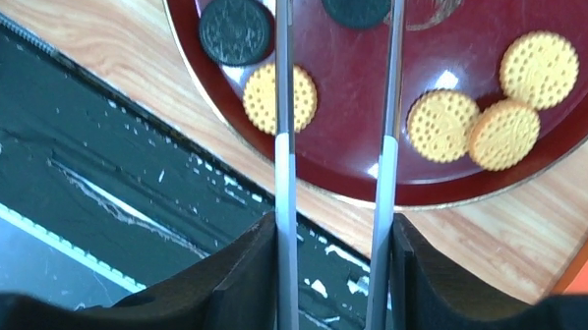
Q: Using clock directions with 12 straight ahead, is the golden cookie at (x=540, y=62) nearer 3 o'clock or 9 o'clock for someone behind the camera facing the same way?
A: 3 o'clock
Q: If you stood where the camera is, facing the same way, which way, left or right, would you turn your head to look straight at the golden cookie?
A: right
